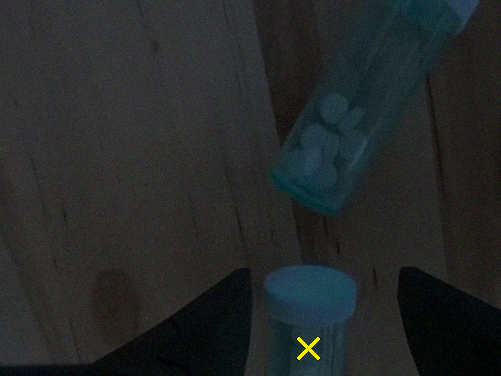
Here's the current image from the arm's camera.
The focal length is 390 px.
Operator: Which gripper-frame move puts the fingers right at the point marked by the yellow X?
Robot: Head 0.3 inches left, 0.9 inches down and 0.0 inches back.
